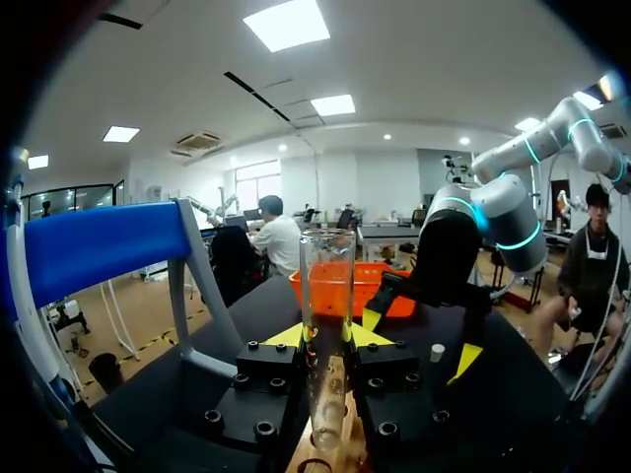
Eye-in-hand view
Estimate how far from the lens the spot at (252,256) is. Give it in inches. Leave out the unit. 53.3
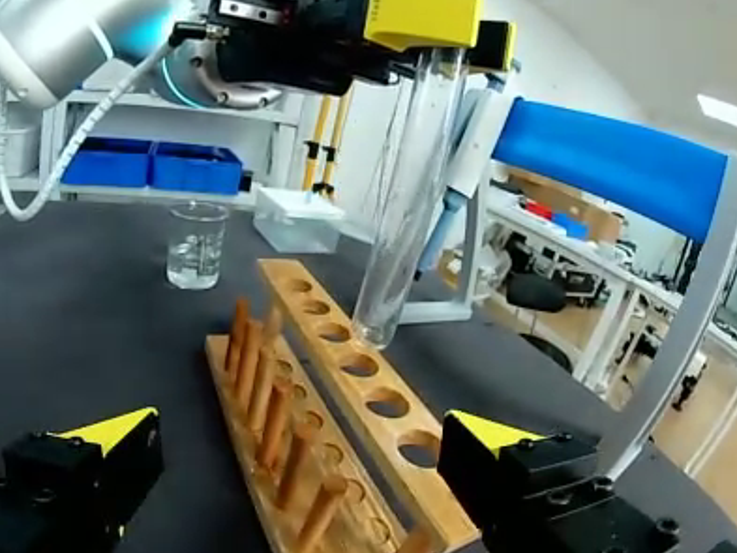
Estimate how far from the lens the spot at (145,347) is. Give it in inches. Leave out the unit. 11.1
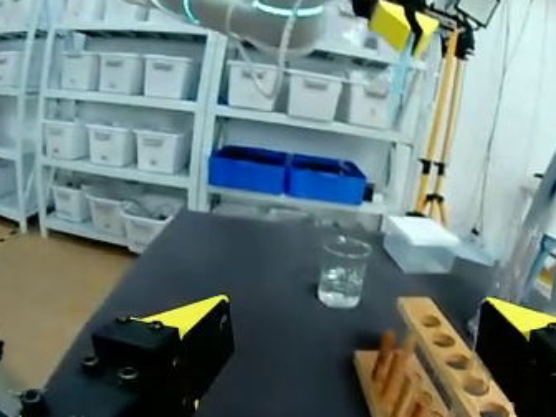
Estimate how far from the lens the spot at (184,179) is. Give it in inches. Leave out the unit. 75.4
